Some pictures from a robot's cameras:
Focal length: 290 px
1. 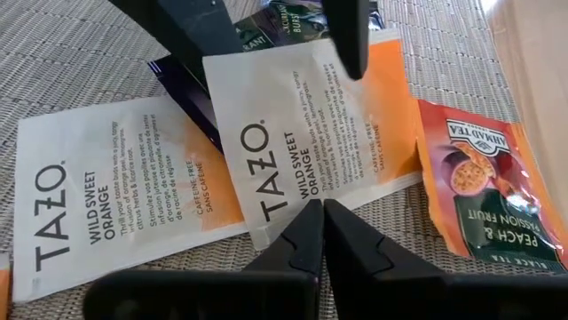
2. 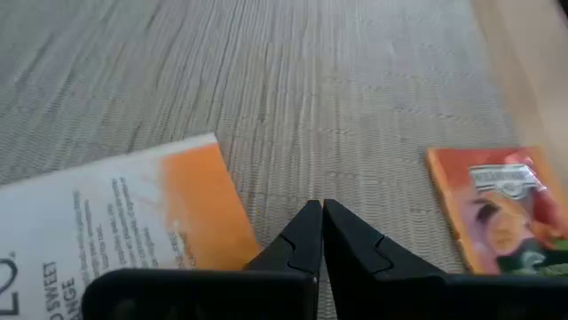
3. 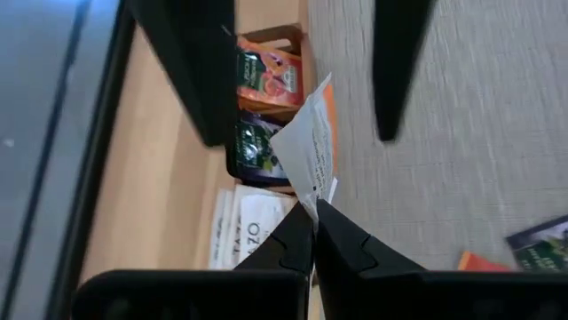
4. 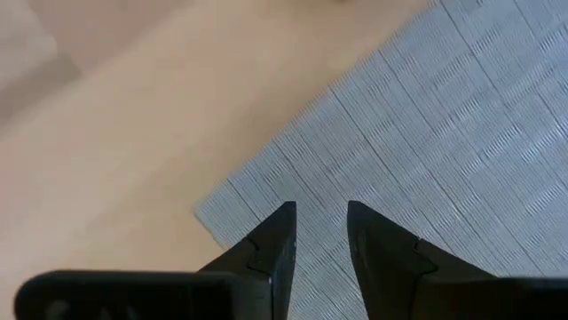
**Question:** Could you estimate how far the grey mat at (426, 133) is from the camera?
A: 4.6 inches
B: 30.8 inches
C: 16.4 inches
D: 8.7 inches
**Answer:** A

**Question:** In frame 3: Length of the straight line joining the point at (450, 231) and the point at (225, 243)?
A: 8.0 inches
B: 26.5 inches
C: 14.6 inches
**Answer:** A

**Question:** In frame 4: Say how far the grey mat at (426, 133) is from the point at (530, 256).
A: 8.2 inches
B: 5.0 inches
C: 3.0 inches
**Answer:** C

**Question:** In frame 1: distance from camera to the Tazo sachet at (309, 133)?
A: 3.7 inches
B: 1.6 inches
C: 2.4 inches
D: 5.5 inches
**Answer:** A

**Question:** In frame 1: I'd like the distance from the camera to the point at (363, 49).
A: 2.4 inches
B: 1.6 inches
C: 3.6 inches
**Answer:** C

